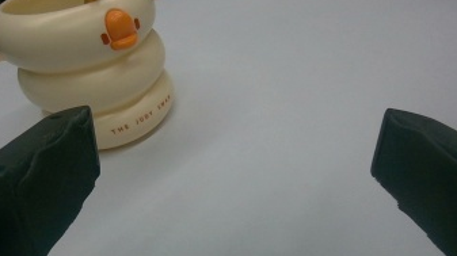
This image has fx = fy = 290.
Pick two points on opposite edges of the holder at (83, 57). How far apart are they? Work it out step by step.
Real size ≈ 9.6 cm
Opposite edges: (21, 85), (160, 39)
Size in pixels = √((160 - 21)² + (85 - 39)²) = 146 px
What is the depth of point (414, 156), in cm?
7.3
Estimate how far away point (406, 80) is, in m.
0.250
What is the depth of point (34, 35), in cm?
16.0
